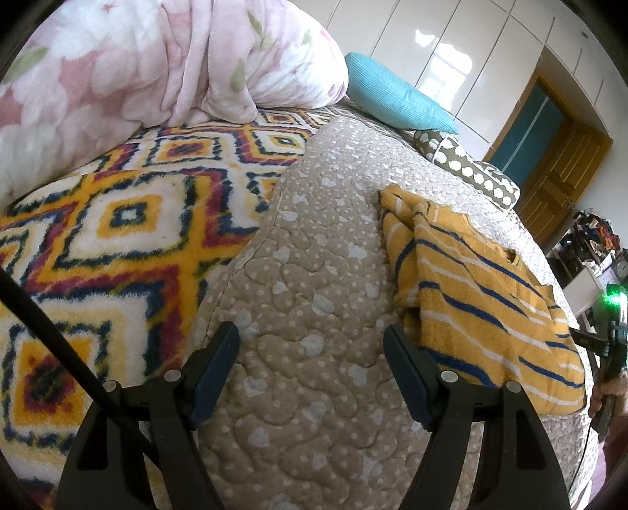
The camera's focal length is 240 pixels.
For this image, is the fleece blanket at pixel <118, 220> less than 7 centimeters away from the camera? no
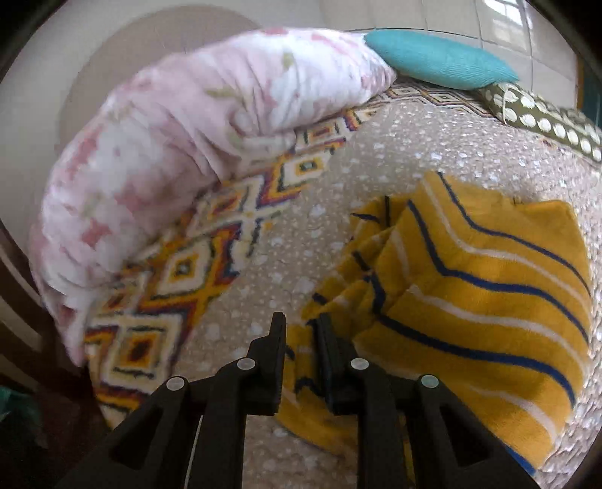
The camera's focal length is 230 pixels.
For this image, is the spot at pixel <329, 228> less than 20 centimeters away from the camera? no
